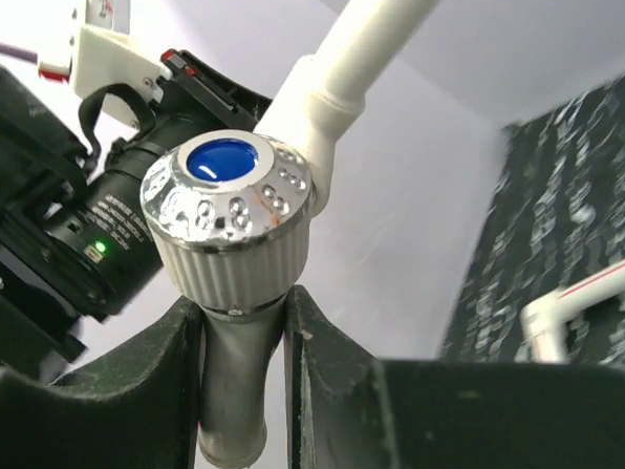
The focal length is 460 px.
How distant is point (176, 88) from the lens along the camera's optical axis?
239mm

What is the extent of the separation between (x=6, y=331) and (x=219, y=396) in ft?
0.410

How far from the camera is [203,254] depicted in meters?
0.091

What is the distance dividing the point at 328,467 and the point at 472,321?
0.626 metres

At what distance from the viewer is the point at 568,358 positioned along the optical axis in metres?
0.485

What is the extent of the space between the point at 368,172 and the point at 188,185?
2.213 ft

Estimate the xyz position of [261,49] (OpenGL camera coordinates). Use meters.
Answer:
(-0.081, 0.289, -0.711)

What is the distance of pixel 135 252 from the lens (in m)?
0.202

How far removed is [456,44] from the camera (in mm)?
749

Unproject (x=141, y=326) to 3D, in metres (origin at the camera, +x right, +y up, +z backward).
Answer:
(-0.223, -0.120, -0.570)

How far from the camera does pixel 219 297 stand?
100 millimetres

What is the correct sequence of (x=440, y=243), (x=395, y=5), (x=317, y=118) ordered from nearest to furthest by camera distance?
(x=395, y=5), (x=317, y=118), (x=440, y=243)

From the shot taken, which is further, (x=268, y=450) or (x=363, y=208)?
(x=363, y=208)

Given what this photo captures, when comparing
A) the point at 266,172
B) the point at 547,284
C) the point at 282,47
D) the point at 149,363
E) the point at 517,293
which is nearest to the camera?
the point at 149,363

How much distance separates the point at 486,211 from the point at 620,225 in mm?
246

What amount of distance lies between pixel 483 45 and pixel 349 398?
2.610 feet

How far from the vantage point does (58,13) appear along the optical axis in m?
0.607

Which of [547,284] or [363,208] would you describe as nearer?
[547,284]

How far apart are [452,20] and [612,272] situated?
0.447 metres

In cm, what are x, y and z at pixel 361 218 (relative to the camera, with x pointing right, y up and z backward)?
(7.5, 2.5, -73.4)

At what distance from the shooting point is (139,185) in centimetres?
21.1

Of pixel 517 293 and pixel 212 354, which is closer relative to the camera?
pixel 212 354

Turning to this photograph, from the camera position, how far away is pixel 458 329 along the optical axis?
65.7cm
